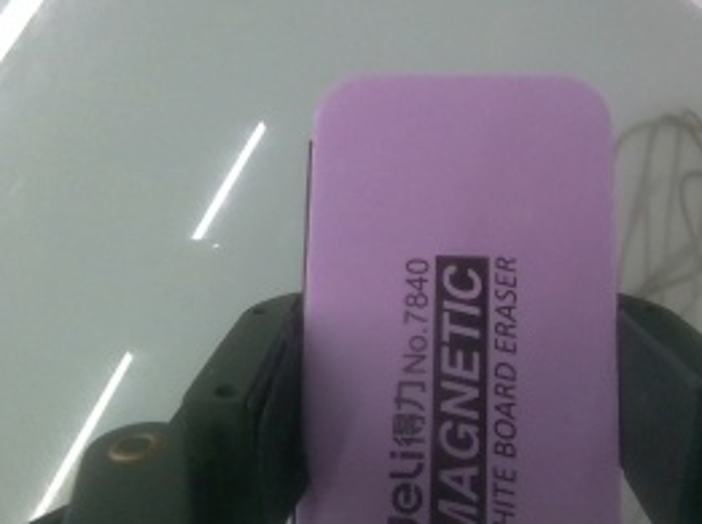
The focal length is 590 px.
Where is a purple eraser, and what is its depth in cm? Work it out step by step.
Position in the image: (461, 519)
Endpoints: (305, 350), (614, 350)
Apparent size = 614 - 305 = 309 px
Real size: about 4.4 cm
Depth = focal length * real size / apparent size = 590 * 4.4 / 309 = 8.4 cm
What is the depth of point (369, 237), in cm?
8.5
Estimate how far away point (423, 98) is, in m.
0.087
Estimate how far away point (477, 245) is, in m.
0.084
